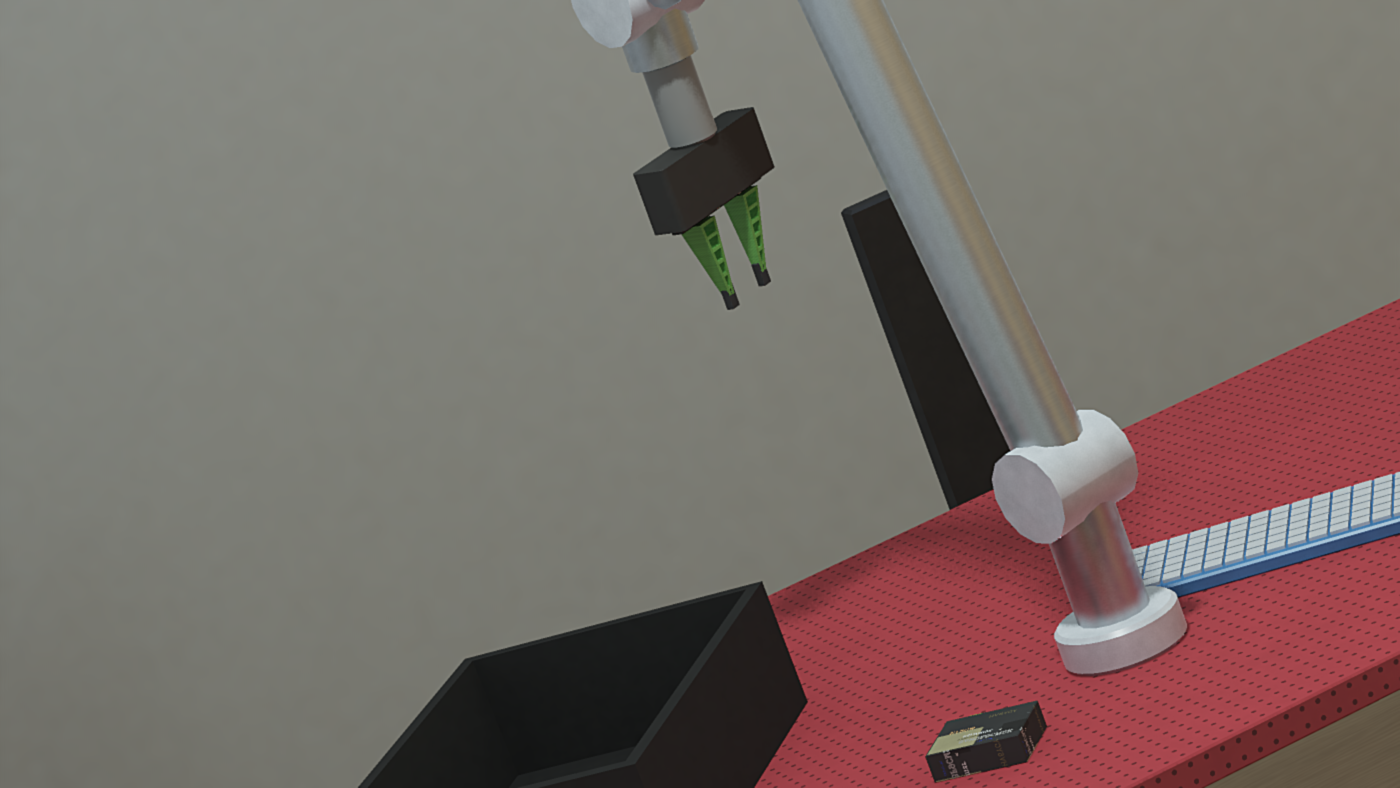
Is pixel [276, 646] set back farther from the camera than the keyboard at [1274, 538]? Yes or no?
yes
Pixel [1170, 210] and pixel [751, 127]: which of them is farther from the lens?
pixel [1170, 210]
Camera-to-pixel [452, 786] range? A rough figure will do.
372 cm
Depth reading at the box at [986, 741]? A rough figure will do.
341 cm
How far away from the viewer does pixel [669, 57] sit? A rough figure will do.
368 cm
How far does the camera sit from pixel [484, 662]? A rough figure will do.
382 cm
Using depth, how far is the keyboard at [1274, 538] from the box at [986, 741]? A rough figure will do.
40 cm
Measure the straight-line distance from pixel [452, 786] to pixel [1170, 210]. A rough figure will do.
235 cm
